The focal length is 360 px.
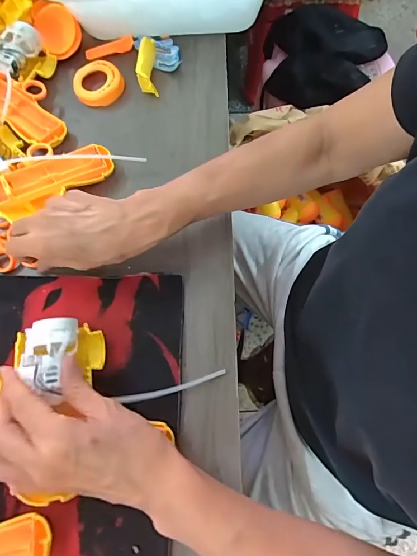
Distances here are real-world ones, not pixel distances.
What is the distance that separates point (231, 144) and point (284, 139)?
0.329m

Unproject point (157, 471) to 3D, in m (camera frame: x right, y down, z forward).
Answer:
(-0.032, 0.131, 0.272)

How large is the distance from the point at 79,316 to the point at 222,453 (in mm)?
183

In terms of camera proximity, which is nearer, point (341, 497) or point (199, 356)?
point (199, 356)

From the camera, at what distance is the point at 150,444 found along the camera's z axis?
281mm

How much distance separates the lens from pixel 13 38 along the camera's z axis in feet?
1.366

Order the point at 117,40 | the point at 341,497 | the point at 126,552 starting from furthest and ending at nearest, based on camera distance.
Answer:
the point at 117,40, the point at 341,497, the point at 126,552

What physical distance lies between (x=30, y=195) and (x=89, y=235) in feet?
0.374

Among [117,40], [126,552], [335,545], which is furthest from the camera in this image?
[117,40]

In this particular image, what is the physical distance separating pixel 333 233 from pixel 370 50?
0.505 m

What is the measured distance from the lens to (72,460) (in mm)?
264

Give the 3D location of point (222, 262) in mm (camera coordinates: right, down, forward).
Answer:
(17, -19, 375)

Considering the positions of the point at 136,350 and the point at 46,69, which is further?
the point at 46,69

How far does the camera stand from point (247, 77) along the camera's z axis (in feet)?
3.578

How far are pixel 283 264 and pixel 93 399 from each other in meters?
0.298

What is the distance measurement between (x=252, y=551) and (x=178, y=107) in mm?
431

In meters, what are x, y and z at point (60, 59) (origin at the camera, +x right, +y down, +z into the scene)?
(-0.181, -0.276, 0.450)

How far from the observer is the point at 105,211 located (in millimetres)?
325

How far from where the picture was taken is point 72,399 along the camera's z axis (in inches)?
11.83

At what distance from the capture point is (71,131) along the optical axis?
437mm

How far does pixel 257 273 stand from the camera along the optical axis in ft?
1.700

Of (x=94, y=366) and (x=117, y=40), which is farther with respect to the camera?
(x=117, y=40)

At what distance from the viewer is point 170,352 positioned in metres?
0.357
